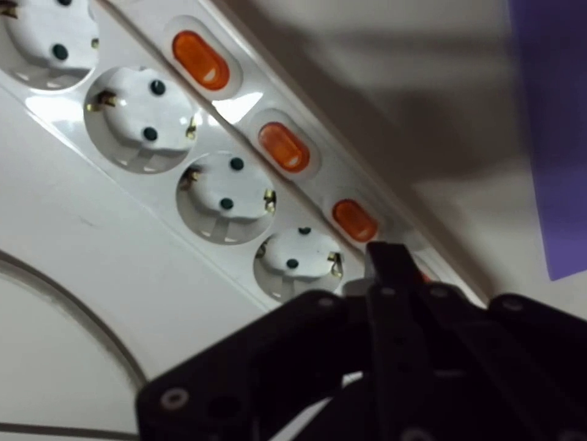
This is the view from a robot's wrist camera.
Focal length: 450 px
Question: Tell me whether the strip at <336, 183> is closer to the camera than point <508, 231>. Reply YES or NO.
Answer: YES

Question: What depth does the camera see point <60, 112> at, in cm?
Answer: Its depth is about 16 cm.

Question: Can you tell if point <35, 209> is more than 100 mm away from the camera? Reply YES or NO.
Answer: YES

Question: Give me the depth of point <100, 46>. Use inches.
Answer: I'd estimate 6 in.

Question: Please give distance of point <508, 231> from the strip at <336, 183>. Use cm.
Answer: I'd say 11 cm.

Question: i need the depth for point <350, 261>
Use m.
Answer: Point <350, 261> sits about 0.19 m away.

